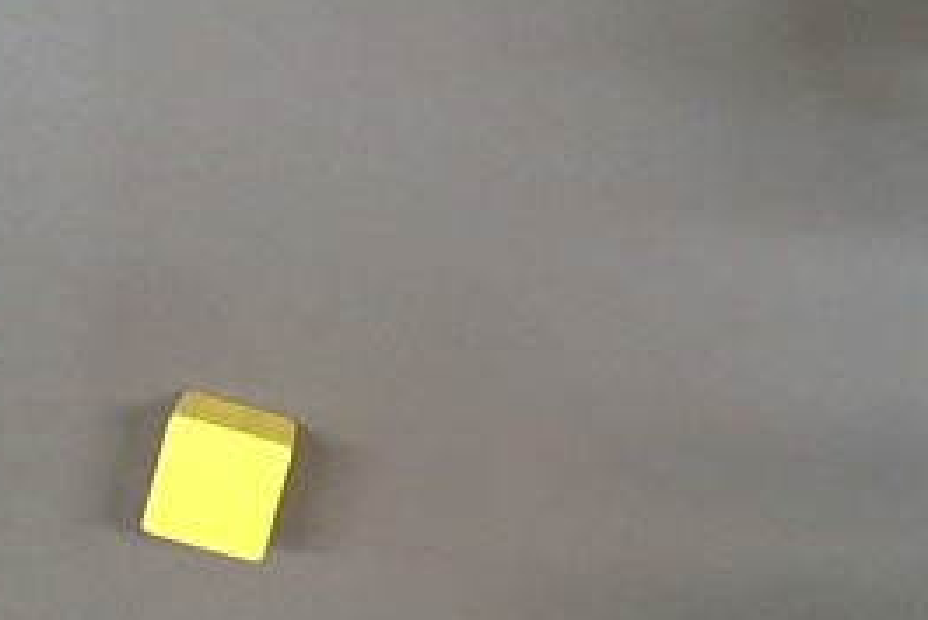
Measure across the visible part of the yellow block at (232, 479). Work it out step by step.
Actual span ~ 5.0 cm
Endpoints: (158, 459), (283, 493)
Apparent span = sqrt((283 - 158)**2 + (493 - 459)**2) = 130 px
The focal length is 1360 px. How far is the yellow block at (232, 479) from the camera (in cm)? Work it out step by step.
Depth = focal length * actual span / apparent span = 1360 * 5.0 / 130 = 52.3 cm
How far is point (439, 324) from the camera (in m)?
0.569
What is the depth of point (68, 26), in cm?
55.2
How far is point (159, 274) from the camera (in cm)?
56.6
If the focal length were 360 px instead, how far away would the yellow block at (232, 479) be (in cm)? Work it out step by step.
Depth = focal length * actual span / apparent span = 360 * 5.0 / 130 = 13.8 cm
